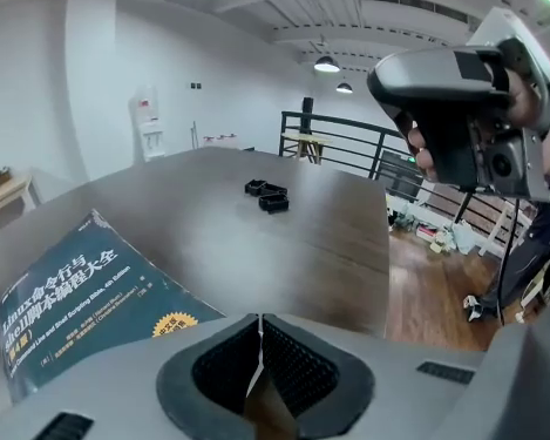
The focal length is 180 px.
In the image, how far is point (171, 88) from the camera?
2013 millimetres

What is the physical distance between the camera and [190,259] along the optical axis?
0.664ft

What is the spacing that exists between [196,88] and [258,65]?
5.923 ft

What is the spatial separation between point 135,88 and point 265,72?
305.0 centimetres

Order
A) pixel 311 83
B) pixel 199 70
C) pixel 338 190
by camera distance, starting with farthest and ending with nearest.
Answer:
pixel 311 83 > pixel 199 70 > pixel 338 190

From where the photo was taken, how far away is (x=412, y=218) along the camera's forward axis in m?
1.753

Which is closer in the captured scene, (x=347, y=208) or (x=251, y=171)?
(x=347, y=208)

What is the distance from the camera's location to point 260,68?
3.322 m

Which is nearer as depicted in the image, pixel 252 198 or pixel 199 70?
pixel 252 198

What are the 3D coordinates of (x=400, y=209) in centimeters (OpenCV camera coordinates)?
(150.5, -13.7, 190.6)

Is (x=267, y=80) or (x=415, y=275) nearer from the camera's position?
(x=415, y=275)

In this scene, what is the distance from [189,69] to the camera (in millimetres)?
2092

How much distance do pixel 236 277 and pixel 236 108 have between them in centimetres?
395.2

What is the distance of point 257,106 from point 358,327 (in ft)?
15.011

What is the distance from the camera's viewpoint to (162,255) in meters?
0.202

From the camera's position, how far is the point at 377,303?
0.566ft

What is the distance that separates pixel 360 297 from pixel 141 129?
255.6 cm

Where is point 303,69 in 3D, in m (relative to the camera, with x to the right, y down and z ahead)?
(0.981, -4.826, 4.739)

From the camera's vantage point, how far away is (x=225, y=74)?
2690 mm

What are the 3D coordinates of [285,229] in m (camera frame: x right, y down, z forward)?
(0.017, 0.015, 0.278)

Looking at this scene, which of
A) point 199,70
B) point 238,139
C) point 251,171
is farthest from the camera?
point 238,139

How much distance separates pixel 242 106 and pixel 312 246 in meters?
4.051

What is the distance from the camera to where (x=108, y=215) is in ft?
0.859
